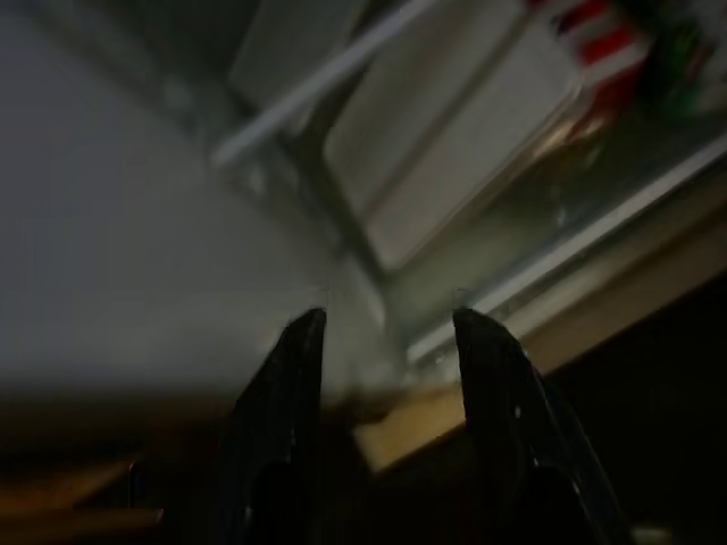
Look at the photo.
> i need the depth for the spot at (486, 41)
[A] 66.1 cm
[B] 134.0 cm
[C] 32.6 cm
[C] 32.6 cm
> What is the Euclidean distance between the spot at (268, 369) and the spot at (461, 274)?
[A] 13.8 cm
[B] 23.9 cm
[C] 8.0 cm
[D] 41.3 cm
[D] 41.3 cm
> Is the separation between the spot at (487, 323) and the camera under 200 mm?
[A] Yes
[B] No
[A] Yes
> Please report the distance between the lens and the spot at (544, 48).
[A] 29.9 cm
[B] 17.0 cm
[A] 29.9 cm
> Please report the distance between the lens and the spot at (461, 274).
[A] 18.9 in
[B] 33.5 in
[A] 18.9 in
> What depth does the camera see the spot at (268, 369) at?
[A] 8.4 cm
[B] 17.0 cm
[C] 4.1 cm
[A] 8.4 cm
